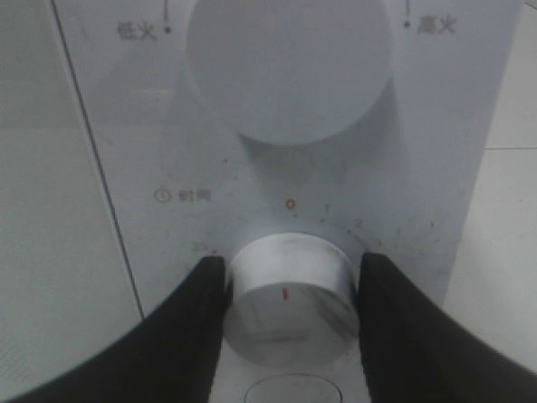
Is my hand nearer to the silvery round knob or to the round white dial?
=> The silvery round knob.
